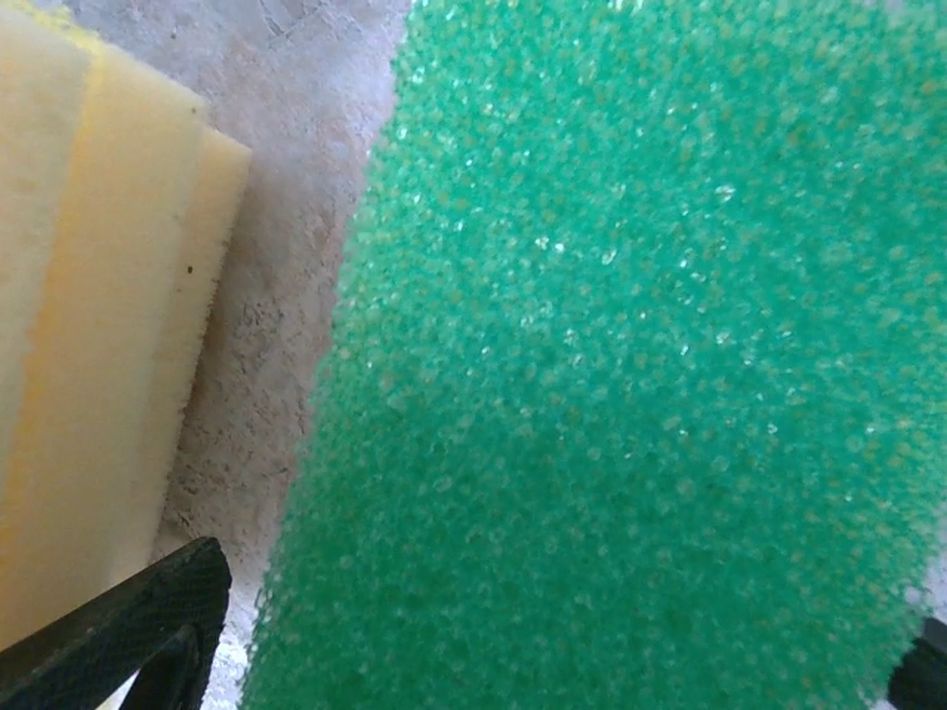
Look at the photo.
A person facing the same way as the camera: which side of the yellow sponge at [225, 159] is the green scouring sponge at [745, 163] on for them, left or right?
right
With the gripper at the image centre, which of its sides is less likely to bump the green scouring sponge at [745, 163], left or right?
left
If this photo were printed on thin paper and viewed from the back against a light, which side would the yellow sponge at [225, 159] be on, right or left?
right
